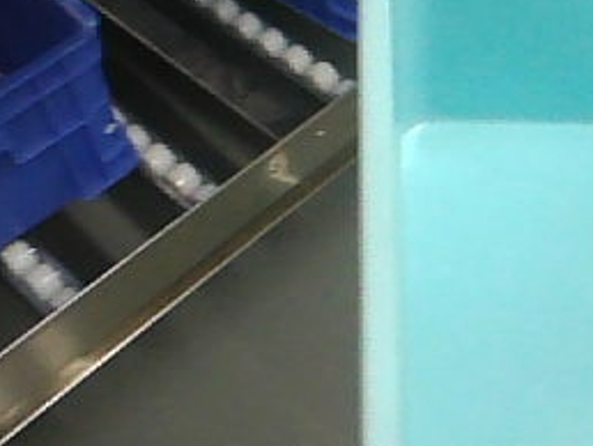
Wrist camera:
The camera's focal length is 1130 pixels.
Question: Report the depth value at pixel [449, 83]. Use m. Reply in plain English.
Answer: The range from the camera to pixel [449, 83] is 0.236 metres.

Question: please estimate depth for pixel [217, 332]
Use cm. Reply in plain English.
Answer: Along the camera's viewing axis, pixel [217, 332] is 116.8 centimetres out.

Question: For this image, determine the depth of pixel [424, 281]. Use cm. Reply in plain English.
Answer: Pixel [424, 281] has a depth from the camera of 22.6 centimetres.

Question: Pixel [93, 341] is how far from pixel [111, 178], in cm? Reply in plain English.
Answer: Between pixel [111, 178] and pixel [93, 341], the distance is 15.8 centimetres.

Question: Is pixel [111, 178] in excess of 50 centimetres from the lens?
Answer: yes

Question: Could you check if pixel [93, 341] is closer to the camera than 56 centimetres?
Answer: no

